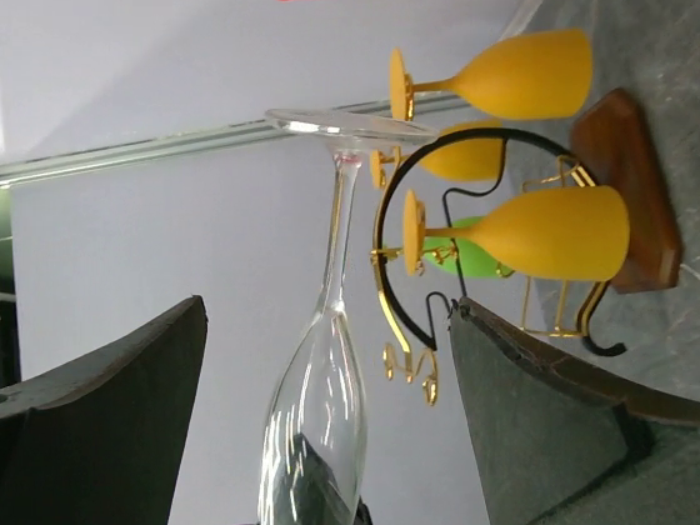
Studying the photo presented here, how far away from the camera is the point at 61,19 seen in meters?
0.530

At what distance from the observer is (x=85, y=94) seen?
0.697 meters

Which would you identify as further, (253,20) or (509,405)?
(253,20)

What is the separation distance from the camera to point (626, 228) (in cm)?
38.8

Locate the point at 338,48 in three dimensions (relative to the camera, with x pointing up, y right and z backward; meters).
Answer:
(0.313, -0.018, -0.706)

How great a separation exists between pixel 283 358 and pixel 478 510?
43.3 cm

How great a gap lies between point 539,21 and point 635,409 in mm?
723

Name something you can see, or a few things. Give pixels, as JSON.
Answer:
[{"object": "glass", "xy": [318, 420]}]

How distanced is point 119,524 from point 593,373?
0.300 ft

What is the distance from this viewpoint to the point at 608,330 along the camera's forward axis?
640 millimetres

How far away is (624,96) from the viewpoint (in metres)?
0.515

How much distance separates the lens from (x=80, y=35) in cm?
56.6

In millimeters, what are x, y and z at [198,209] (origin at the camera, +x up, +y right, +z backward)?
(100, -287, -911)

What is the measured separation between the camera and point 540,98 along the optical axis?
0.442m

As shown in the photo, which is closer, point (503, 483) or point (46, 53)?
point (503, 483)

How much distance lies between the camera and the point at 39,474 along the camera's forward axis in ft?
0.206

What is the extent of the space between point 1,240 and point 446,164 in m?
1.815

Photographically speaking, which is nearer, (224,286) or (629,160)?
(629,160)
